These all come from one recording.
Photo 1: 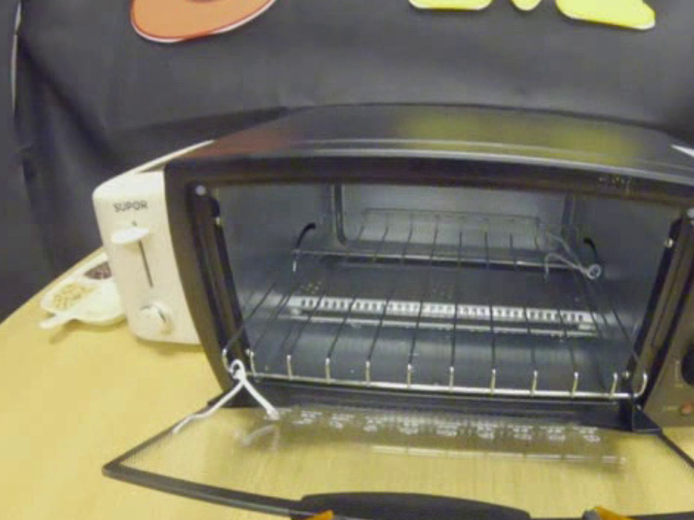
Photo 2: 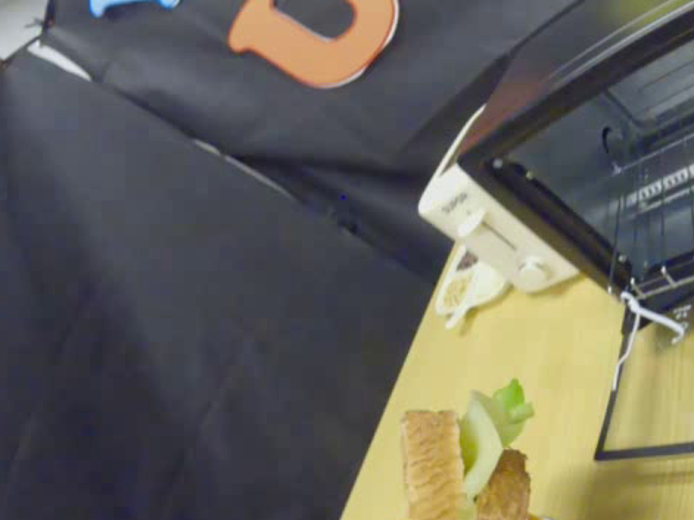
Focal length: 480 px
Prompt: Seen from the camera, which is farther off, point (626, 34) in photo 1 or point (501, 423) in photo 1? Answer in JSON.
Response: {"value": "point (626, 34) in photo 1"}

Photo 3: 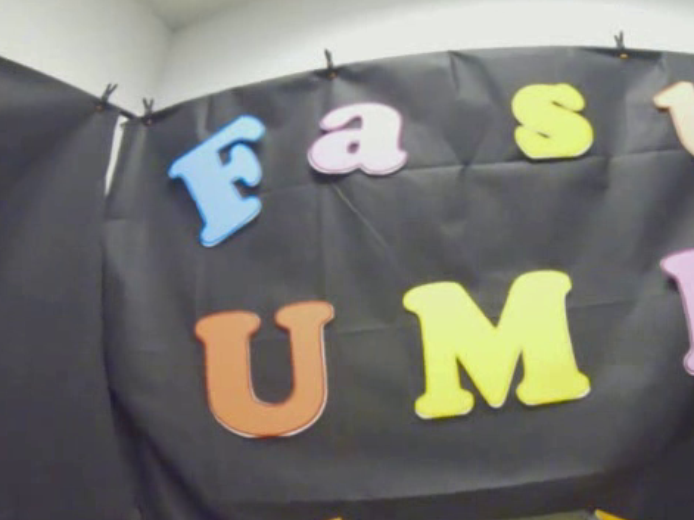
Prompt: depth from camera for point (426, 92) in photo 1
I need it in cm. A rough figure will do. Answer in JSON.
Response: {"value_cm": 58}

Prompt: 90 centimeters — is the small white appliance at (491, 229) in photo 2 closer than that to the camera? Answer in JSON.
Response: {"value": true}

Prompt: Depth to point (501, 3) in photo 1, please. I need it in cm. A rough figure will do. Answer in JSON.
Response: {"value_cm": 53}

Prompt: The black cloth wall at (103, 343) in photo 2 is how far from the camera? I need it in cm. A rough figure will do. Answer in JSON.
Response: {"value_cm": 76}

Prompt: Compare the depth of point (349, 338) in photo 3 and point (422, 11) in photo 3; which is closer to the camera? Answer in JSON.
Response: {"value": "point (349, 338) in photo 3"}

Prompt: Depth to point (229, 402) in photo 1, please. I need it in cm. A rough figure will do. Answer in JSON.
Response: {"value_cm": 30}

